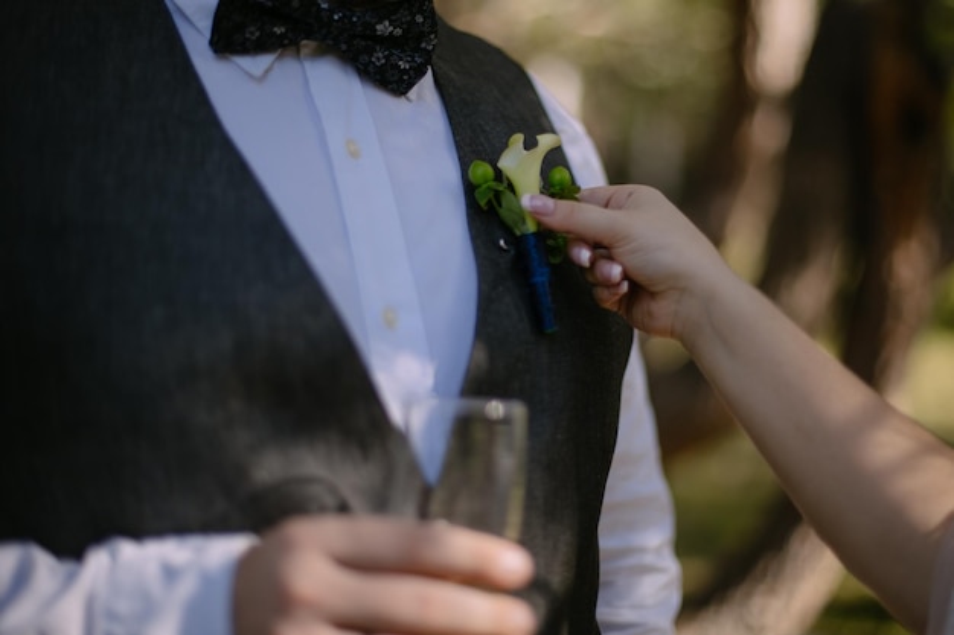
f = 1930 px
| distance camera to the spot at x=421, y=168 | 1021 millimetres |
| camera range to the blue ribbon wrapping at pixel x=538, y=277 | 1001 millimetres |
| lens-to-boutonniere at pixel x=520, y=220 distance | 1011 millimetres |
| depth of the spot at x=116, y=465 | 886 millimetres |
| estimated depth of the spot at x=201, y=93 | 942 millimetres |
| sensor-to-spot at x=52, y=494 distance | 886 millimetres |
